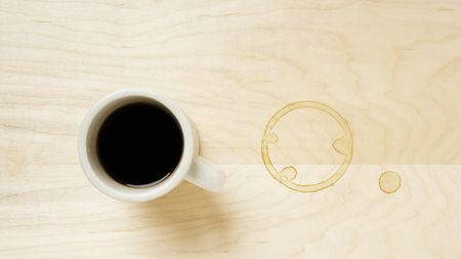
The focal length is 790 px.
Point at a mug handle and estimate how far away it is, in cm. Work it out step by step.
Position in the image: (205, 175)
Edges: (192, 167), (222, 185)
Span in the image = √((222 − 192)² + (185 − 167)²) = 35 px
Actual span ≈ 2.8 cm
Depth = focal length × actual span ÷ span in the image = 790 × 2.8 ÷ 35 = 63.2 cm
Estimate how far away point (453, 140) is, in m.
0.690
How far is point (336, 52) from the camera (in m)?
0.691
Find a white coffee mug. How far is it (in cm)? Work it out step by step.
Position in the image: (181, 170)
Edges: (80, 129), (224, 179)
Span in the image = √((224 − 80)² + (179 − 129)²) = 152 px
Actual span ≈ 11.8 cm
Depth = focal length × actual span ÷ span in the image = 790 × 11.8 ÷ 152 = 61.3 cm
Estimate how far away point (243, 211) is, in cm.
68.4
